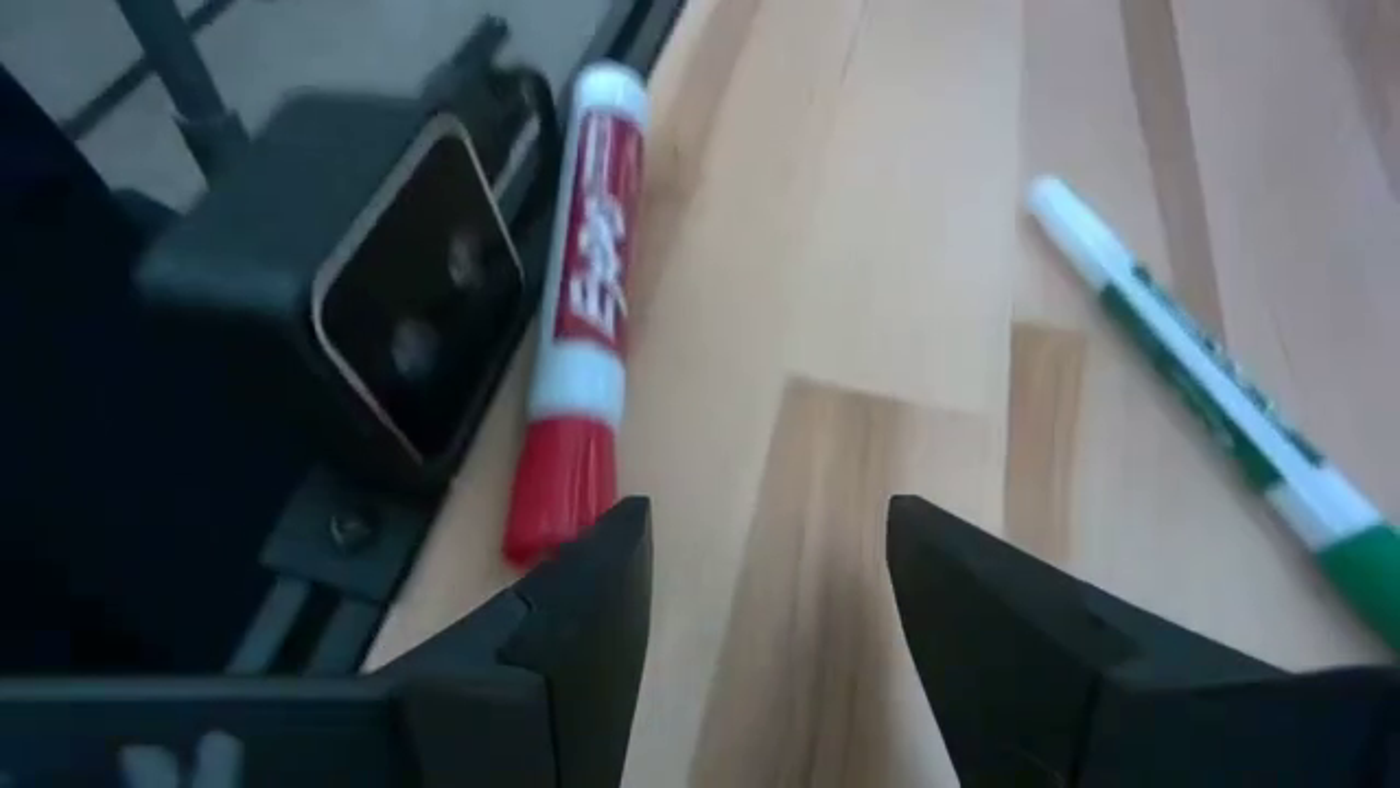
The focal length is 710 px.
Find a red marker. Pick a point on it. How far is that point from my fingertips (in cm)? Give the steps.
Where the fingertips would meet: at (772, 521), depth ≈ 10.9 cm
Red marker: at (578, 307), depth ≈ 13.0 cm
Forward = object depth − fingertip depth = 13.0 − 10.9 = 2.1 cm
Right of the fingertips ≈ -3.3 cm
Down from the fingertips ≈ -3.5 cm
Total distance = √(forward² + right² + down²) = √(2.1² + (-3.3)² + (-3.5)²) = 5.2 cm
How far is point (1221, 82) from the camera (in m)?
0.187
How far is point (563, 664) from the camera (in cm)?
6.2
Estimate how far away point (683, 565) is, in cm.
11.8
